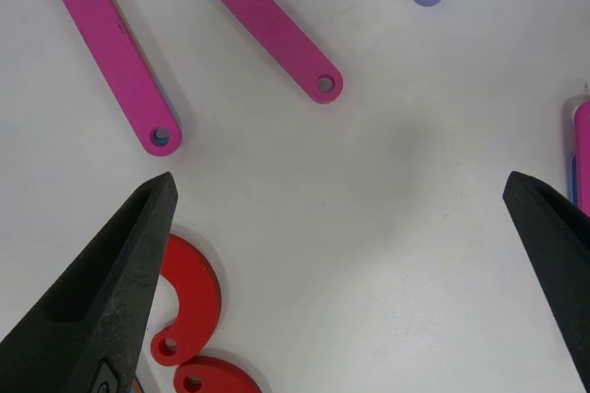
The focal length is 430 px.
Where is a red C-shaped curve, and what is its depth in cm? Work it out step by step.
Pixel: (188, 273)
Endpoints: (180, 363), (196, 249)
Apparent size = sqrt((196 - 180)^2 + (363 - 249)^2) = 115 px
Actual size ≈ 6.0 cm
Distance = focal length * actual size / apparent size = 430 * 6.0 / 115 = 22.4 cm
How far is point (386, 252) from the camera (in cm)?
21.6
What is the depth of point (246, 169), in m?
0.215
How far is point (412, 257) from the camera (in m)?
0.216
